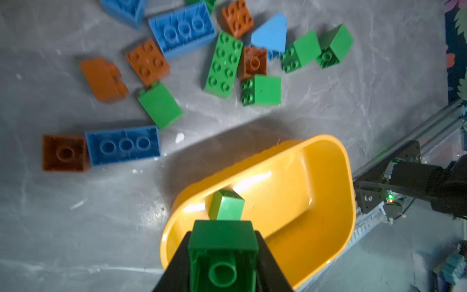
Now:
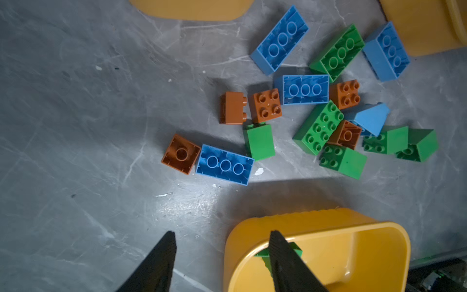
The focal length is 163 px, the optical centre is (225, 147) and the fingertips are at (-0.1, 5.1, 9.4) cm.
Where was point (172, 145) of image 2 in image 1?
[47, 148]
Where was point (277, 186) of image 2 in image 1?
[206, 145]
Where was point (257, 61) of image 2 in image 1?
[117, 16]
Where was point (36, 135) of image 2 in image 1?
out of view
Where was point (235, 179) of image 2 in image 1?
[145, 156]
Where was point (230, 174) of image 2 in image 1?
[137, 152]
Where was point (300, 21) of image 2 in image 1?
out of view
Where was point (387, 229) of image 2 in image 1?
[319, 144]
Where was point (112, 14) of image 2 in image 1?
out of view
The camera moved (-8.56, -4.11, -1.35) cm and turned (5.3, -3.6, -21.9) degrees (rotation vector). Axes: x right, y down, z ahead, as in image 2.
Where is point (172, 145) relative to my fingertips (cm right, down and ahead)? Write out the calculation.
In image 1: (47, 148)
Lens distortion: small
Without the rotation = (47, 148) rotated by (-5.3, 3.6, 21.9) degrees = (79, 102)
Disparity in x = 79 - 172 = -93 px
Pixels from centre = 79 - 225 = -146 px
Depth = (focal length * move right - pixels from centre * move ahead) / disparity = (163 * (-8.56) - (-146) * (-1.35)) / (-93) = (-1395.28 - 197.1) / (-93) = -1592.38 / (-93) = 17.1 cm
Right of the camera = (x - centre x) * depth / focal length = (172 - 225) * 17.1 / 163 = -5.6 cm
Down from the camera = (y - centre y) * depth / focal length = (145 - 147) * 17.1 / 163 = -0.2 cm
From the fingertips = (right, down, depth) - fingertips = (-5.6, -0.2, 17.1) - (-0.1, 5.1, 9.4) = (-5.5, -5.3, 7.7) cm
Is that point where the fingertips would close? no
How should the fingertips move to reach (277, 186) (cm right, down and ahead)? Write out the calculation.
In image 1: (206, 145)
Lens distortion: small
Without the rotation = (206, 145) rotated by (-5.3, 3.6, 21.9) degrees = (215, 155)
Disparity in x = 215 - 277 = -62 px
Pixels from centre = 215 - 225 = -10 px
Depth = (focal length * move right - pixels from centre * move ahead) / disparity = (163 * (-8.56) - (-10) * (-1.35)) / (-62) = (-1395.28 - 13.5) / (-62) = -1408.78 / (-62) = 22.7 cm
Right of the camera ≈ 7.3 cm
Down from the camera ≈ 5.1 cm
From the fingertips = (right, down, depth) - fingertips = (7.3, 5.1, 22.7) - (-0.1, 5.1, 9.4) = (7.4, 0.0, 13.3) cm
Is that point where the fingertips would close? no
